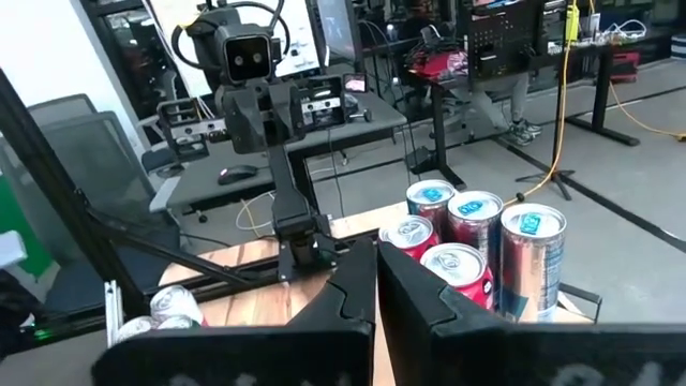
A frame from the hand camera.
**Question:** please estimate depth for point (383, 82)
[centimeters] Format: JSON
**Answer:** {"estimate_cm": 367.8}

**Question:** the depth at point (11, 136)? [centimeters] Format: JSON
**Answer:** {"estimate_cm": 52.2}

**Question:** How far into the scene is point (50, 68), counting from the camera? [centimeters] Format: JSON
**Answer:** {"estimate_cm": 264.0}

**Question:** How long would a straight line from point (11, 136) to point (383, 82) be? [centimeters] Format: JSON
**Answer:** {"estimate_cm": 345.0}

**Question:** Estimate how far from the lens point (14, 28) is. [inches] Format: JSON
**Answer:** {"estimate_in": 96.7}

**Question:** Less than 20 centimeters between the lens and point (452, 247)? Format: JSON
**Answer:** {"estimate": false}

